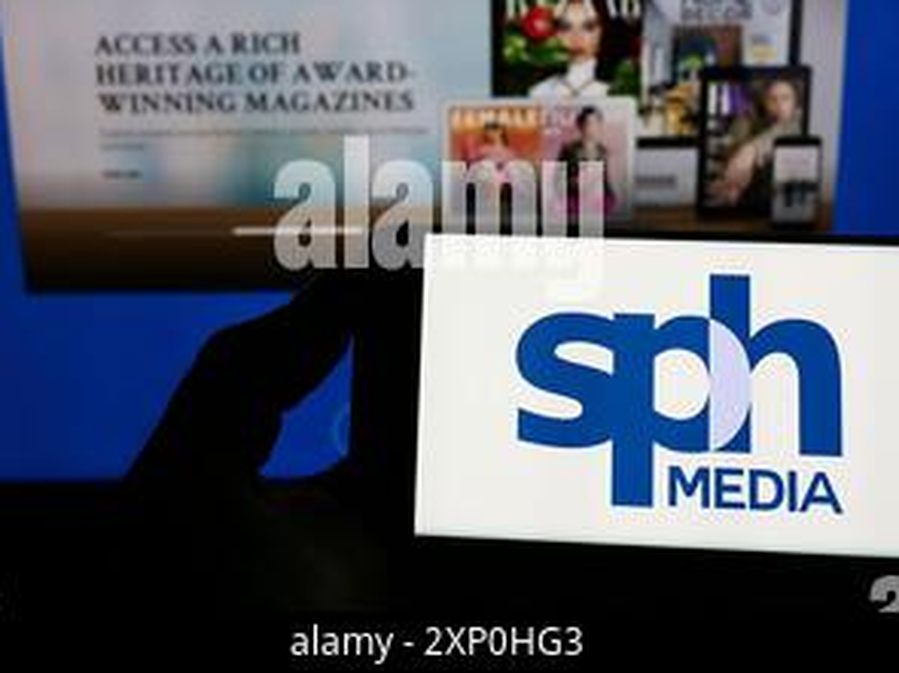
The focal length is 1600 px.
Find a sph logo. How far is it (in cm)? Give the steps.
Pixel: (711, 424)
Opposite edges: (519, 369), (839, 421)
Size in the image = sqrt((839 - 519)^2 + (421 - 369)^2) = 324 px
Physical size ≈ 7.6 cm
Depth = focal length * physical size / size in the image = 1600 * 7.6 / 324 = 37.5 cm
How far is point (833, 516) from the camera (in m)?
0.369
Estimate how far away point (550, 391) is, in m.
0.376
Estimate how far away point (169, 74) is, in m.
0.471
